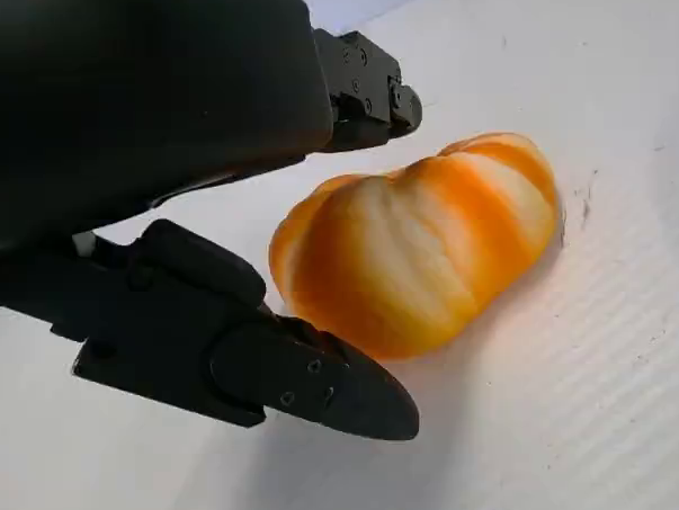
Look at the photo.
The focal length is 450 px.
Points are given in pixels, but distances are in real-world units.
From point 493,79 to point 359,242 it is 186mm.
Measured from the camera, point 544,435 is 118mm away.
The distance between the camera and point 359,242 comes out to 130mm.
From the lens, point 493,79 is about 262mm away.
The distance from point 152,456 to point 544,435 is 160mm.
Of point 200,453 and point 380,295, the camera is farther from point 200,453.
